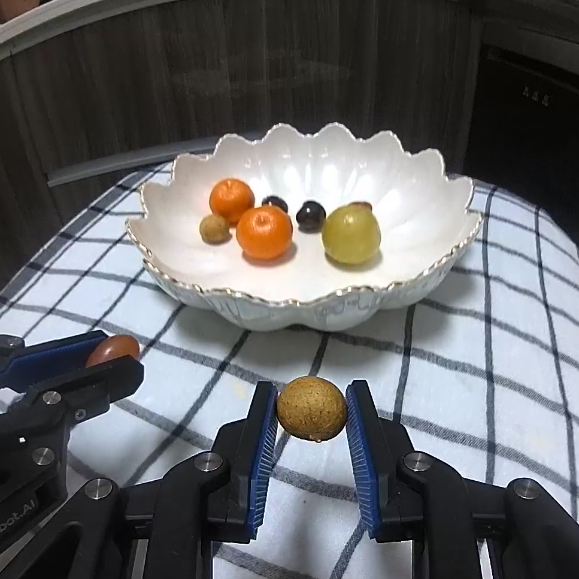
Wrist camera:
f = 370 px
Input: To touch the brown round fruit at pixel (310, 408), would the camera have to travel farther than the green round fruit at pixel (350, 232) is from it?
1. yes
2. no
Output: 2. no
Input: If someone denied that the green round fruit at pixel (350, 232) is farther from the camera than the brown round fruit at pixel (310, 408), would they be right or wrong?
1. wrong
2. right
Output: 1. wrong
